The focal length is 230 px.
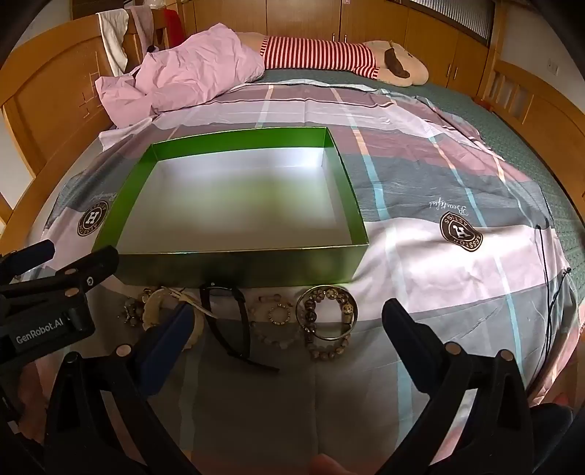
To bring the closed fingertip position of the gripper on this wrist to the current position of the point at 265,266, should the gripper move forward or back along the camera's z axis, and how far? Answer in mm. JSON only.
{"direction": "forward", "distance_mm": 62}

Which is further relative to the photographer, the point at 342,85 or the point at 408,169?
the point at 342,85

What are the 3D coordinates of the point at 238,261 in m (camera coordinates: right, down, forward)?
(-0.042, 0.019, 0.180)

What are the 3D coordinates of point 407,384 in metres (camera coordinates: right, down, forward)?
(0.115, 0.143, 0.162)

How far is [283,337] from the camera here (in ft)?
0.650

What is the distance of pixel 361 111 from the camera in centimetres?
49.6

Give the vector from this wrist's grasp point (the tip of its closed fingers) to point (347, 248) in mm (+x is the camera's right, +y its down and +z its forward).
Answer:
(45, -28, 46)

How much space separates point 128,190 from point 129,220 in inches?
1.56

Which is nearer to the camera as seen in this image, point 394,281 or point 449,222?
point 394,281

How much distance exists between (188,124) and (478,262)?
0.645 meters

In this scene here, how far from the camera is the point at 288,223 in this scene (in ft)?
0.909

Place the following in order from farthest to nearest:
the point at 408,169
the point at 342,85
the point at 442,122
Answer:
the point at 342,85
the point at 442,122
the point at 408,169

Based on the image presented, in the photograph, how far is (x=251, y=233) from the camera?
0.882ft

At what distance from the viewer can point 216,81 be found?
0.524 m

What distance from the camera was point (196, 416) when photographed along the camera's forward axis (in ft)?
0.480

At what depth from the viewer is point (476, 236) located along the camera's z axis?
0.826 ft

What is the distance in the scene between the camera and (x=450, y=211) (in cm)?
29.4

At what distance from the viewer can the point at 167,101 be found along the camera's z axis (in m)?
0.451

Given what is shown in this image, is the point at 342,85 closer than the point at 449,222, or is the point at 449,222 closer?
the point at 449,222

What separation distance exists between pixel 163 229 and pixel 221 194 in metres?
0.096

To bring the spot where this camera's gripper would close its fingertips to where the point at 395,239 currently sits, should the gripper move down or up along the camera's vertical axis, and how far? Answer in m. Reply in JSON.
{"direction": "up", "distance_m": 0.035}

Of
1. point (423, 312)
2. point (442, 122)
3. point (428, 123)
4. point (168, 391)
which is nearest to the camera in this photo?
point (168, 391)

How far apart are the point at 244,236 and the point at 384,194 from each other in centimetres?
20.9

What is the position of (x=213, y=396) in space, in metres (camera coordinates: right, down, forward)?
(-0.070, 0.146, 0.161)

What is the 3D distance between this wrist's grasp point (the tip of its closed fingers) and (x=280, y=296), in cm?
9.6

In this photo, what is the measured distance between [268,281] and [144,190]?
0.750ft

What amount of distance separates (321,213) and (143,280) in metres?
0.231
